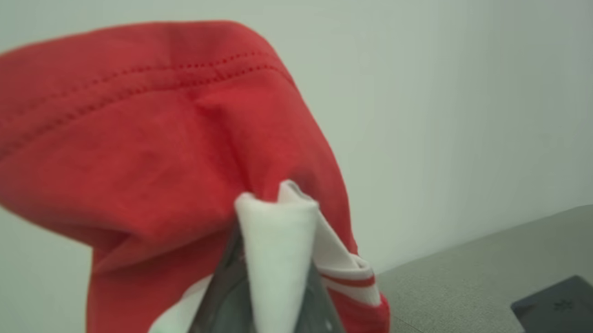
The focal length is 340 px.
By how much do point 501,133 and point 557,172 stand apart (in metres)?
0.343

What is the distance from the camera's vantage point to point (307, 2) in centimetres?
60.7

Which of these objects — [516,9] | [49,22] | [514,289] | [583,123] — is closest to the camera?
[49,22]

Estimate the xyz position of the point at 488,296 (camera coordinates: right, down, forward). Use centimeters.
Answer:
(32.9, 22.3, 57.1)

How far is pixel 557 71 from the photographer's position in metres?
0.990

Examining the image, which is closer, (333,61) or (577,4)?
(333,61)

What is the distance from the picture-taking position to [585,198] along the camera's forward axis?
1.190 metres

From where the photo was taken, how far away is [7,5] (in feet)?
1.302

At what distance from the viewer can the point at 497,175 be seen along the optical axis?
3.077 ft

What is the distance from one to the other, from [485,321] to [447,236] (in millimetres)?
374

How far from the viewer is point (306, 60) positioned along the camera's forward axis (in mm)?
623

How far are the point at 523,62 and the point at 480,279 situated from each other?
59.5cm

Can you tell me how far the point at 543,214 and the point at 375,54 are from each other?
81.6cm

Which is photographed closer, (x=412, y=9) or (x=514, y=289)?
(x=514, y=289)

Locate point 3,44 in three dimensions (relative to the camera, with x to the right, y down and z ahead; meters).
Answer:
(-0.371, -0.159, 0.398)

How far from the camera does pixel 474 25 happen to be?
81.3 cm

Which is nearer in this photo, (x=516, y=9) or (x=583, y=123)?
(x=516, y=9)

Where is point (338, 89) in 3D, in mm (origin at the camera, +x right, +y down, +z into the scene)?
(79, -144, 662)

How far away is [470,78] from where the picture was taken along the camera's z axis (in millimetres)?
828

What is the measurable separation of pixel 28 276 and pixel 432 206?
0.824 metres

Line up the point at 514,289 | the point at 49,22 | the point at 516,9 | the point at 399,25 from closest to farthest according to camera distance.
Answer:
the point at 49,22 < the point at 514,289 < the point at 399,25 < the point at 516,9

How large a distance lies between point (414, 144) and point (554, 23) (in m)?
0.552

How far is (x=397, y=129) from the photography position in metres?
0.744
